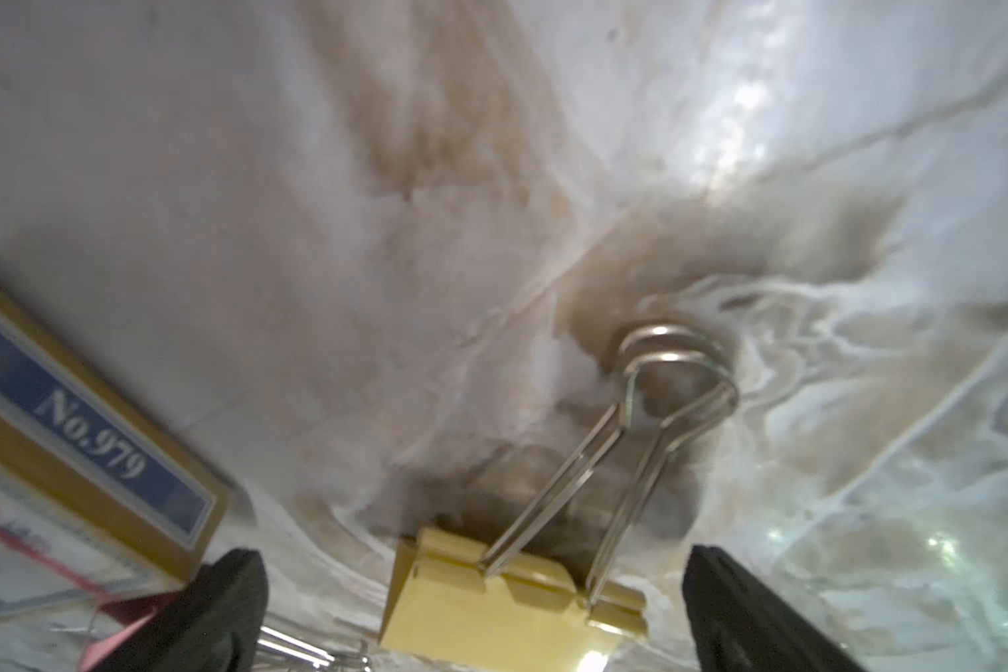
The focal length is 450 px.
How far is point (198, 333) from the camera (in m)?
0.073
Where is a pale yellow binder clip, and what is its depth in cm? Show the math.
Position in the image: (489, 607)
Edges: (446, 660), (737, 393)
Apparent size = √((737 − 446)² + (660 − 393)²) = 395 px
Real size ≈ 7.8 cm
Distance from the camera = focal length × real size / apparent size = 450 × 7.8 / 395 = 8.9 cm
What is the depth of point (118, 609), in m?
0.102
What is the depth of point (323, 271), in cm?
6.6
